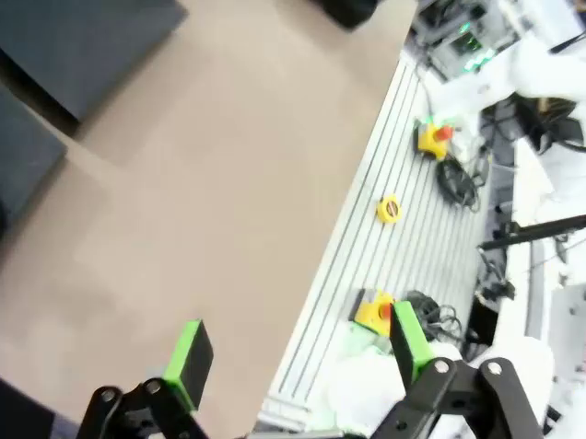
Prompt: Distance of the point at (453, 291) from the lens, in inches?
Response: 33.1

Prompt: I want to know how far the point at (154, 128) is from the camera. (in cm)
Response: 39.3

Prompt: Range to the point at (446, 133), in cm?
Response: 78.3

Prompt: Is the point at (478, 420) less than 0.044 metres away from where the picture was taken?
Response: No

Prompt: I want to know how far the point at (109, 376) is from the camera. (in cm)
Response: 31.2

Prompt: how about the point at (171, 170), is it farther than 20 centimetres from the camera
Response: Yes

